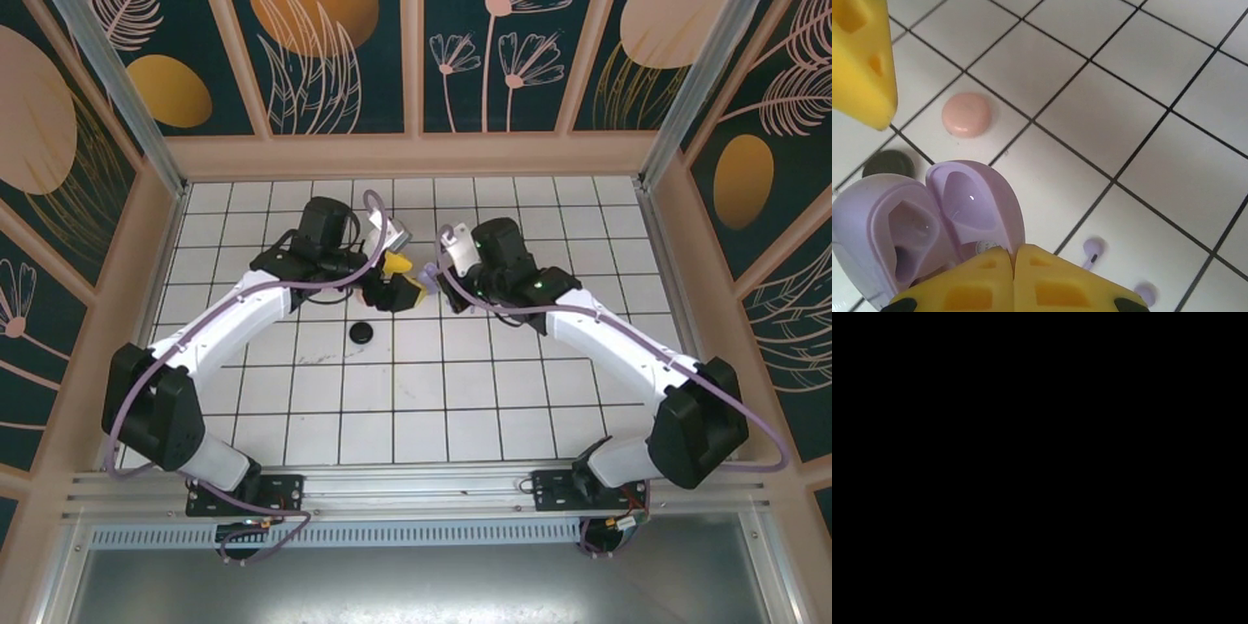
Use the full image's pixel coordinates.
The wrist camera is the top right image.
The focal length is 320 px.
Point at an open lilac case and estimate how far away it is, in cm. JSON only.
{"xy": [910, 233], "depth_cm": 8.1}
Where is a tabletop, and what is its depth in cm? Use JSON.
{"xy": [1111, 112], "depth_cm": 32.7}
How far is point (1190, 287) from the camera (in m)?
0.26
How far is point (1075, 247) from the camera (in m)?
0.28
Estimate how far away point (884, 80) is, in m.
0.09
